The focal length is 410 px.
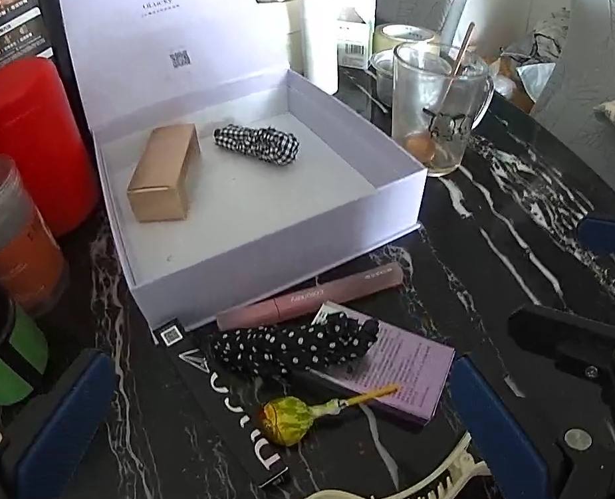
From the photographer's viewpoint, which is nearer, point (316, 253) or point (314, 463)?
point (314, 463)

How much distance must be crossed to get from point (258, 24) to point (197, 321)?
0.339 metres

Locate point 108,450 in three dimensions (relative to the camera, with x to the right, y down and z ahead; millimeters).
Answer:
(-118, 124, 205)

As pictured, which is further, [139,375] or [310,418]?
[139,375]

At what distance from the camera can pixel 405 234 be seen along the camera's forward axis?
1.064ft

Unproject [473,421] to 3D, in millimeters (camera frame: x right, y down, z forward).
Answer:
(44, 46, 96)

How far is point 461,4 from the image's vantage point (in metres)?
0.594

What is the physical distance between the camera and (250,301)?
0.280 m

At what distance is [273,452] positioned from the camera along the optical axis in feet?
0.617

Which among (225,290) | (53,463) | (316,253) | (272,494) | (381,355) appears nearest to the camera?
(53,463)

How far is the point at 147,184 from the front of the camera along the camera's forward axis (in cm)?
30.9

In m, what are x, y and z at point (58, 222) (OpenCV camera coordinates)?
(-0.218, -0.022, 0.310)

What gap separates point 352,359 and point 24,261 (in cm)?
23.0

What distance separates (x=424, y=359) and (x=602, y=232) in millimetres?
125

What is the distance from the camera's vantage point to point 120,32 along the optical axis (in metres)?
0.365

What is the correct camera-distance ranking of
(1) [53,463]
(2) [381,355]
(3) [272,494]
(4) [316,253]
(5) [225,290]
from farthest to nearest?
1. (4) [316,253]
2. (5) [225,290]
3. (2) [381,355]
4. (3) [272,494]
5. (1) [53,463]

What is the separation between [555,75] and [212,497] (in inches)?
29.21

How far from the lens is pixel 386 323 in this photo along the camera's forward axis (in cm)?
25.1

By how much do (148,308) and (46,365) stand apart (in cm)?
10.2

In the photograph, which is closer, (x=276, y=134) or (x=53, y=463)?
(x=53, y=463)

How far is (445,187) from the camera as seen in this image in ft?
1.195

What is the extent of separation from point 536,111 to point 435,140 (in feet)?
1.403

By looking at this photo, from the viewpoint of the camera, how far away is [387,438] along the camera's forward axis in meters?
0.216
